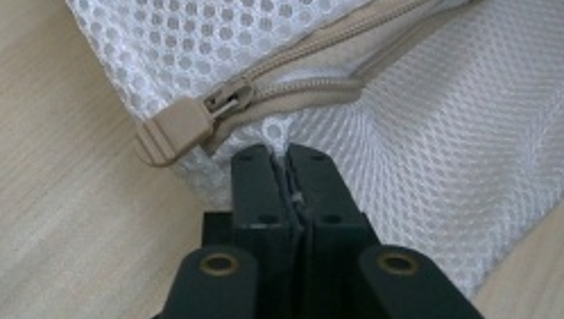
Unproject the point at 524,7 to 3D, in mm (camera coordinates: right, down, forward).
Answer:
(91, -58, 194)

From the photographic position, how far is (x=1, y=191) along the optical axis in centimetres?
13.0

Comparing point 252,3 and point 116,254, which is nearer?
point 252,3

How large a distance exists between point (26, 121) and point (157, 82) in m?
0.058

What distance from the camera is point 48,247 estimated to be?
0.128 meters

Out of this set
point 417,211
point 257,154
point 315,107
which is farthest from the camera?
point 417,211

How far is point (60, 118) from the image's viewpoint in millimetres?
143

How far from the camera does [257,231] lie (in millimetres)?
77

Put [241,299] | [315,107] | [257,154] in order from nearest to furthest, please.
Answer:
1. [241,299]
2. [257,154]
3. [315,107]

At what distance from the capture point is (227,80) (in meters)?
0.105

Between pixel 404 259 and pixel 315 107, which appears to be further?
pixel 315 107

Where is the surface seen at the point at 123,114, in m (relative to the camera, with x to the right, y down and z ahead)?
(-0.050, -0.014, 0.149)

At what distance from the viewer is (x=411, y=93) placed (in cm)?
16.7

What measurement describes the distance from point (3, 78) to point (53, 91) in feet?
0.051

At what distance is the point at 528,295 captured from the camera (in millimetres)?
160

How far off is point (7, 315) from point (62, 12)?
0.097 m

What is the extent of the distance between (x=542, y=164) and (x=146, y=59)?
0.136m

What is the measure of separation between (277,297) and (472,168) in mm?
103

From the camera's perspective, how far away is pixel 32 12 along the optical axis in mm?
155

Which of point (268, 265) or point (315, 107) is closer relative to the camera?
point (268, 265)

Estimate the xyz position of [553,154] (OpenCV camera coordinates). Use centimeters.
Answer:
(9.2, -0.2, 17.7)

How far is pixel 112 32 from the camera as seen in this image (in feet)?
0.361
